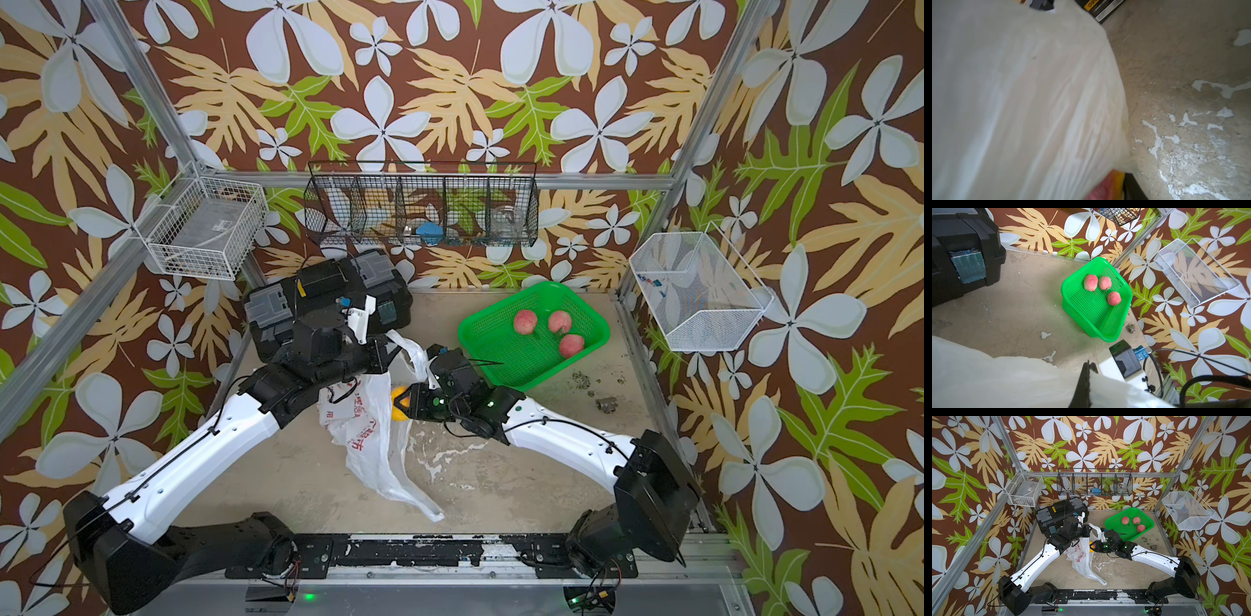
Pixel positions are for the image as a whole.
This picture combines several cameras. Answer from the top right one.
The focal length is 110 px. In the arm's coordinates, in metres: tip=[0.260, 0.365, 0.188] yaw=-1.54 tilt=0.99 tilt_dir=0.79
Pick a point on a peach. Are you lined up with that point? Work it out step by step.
Peach: at (1106, 187)
Where the gripper would land if lowered straight down: (1158, 141)
Offset right in the image ≈ 0.026 m (as if seen from straight overhead; perspective puts the point's pixel left of the landing spot)
Offset up in the image ≈ -0.004 m
Image right, in the arm's axes = (cos(yaw), sin(yaw)) = (cos(-1.54), sin(-1.54)) = (0.031, -1.000)
Image up, in the arm's axes = (-sin(yaw), cos(yaw)) = (1.000, 0.031)
Move = offset right × image right + offset up × image up = 0.026 × (0.031, -1.000) + (-0.004) × (1.000, 0.031) = (-0.003, -0.026) m
Target = tip + move = (0.260, 0.365) + (-0.003, -0.026) = (0.257, 0.339) m
Length of the move = √((-0.003)² + (-0.026)²) = 0.026 m
Lined up (within 0.02 m)? 0.026 ≥ 0.02, so no
